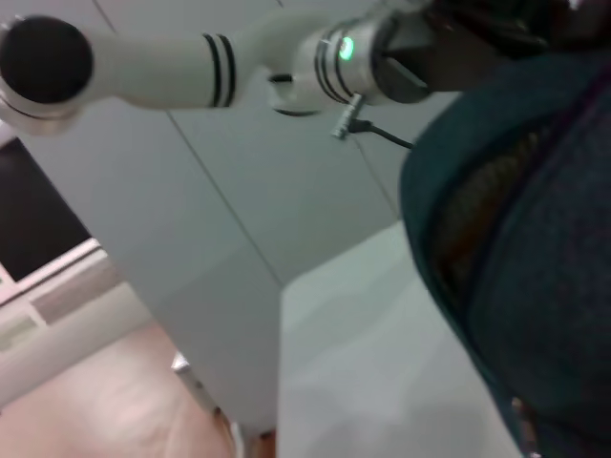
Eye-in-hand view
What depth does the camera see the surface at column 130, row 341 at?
3.476 m
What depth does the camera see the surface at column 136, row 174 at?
1.427 m
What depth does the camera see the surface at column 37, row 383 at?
3.605 m
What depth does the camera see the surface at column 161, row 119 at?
1.376 m
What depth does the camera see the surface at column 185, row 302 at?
1.565 m
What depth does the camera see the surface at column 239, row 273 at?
1.526 m
